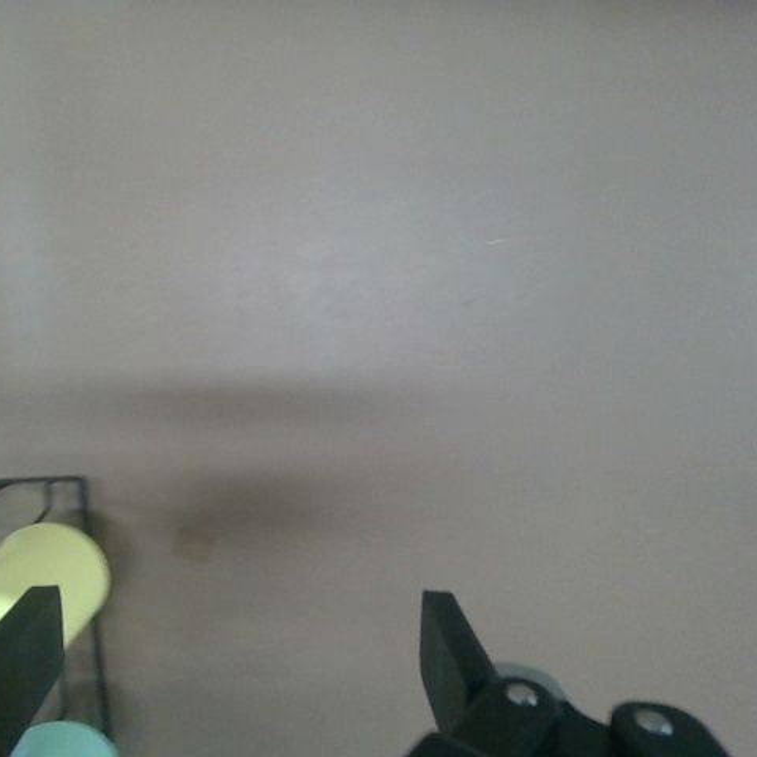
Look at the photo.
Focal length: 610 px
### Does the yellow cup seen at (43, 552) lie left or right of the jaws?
Left, judging by the image.

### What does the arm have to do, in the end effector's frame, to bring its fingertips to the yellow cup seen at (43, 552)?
You'd move 5.0 inches left, 2.4 inches down and 7.1 inches forward.

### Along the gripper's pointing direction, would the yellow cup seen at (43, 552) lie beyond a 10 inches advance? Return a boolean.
False

